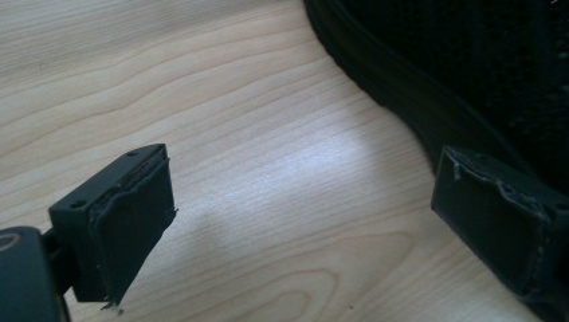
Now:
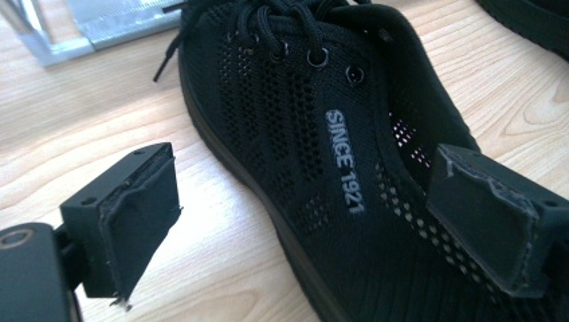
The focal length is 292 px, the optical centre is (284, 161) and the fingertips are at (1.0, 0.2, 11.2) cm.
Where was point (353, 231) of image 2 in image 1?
out of view
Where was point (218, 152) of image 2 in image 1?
[357, 63]
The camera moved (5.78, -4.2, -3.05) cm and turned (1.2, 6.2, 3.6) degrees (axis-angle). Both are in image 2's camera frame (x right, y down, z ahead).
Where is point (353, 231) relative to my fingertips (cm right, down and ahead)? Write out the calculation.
In image 1: out of view, so can't triangulate
Depth ≈ 13.3 cm
Right of the camera = (x - centre x) × depth / focal length = (353 - 284) × 13.3 / 292 = 3.1 cm
Down from the camera = (y - centre y) × depth / focal length = (231 - 161) × 13.3 / 292 = 3.2 cm
Offset = (right, down, depth) - fingertips = (3.1, 3.2, 13.3) - (1.0, 0.2, 11.2) = (2.1, 3.0, 2.1) cm
Between the fingers? no
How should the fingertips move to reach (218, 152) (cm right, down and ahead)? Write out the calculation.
In image 1: (357, 63)
Lens distortion: small
With the camera's turn undone = (357, 63) rotated by (-1.2, -6.2, -3.6) degrees = (318, 68)
Shift in x = 318 - 218 = 100 px
Pixels from centre = 318 - 284 = 34 px
Depth = (focal length × move right - pixels from centre × move ahead) / shift = (292 × 5.78 - 34 × (-3.05)) / 100 = (1687.76 - (-103.7)) / 100 = 1791.46 / 100 = 17.9 cm
Right of the camera = (x - centre x) × depth / focal length = (218 - 284) × 17.9 / 292 = -4.0 cm
Down from the camera = (y - centre y) × depth / focal length = (152 - 161) × 17.9 / 292 = -0.6 cm
Offset = (right, down, depth) - fingertips = (-4.0, -0.6, 17.9) - (1.0, 0.2, 11.2) = (-5.0, -0.8, 6.7) cm
Between the fingers? no
